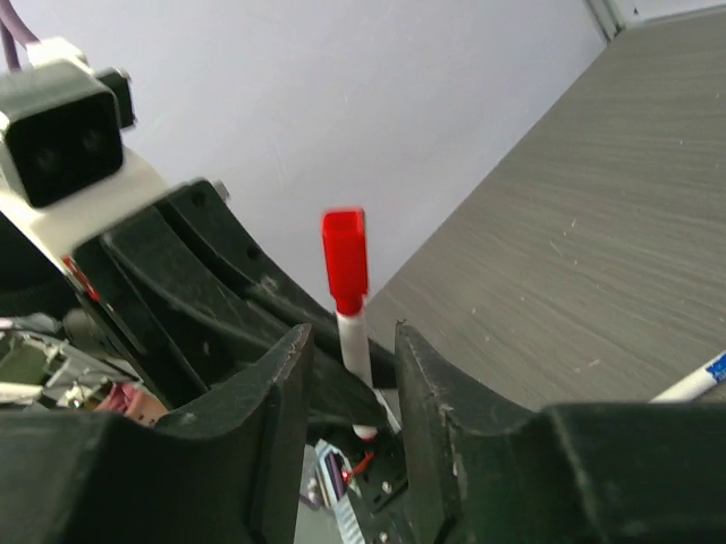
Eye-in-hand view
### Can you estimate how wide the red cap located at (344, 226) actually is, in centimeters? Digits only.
1.1

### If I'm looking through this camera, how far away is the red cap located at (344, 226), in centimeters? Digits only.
12.3

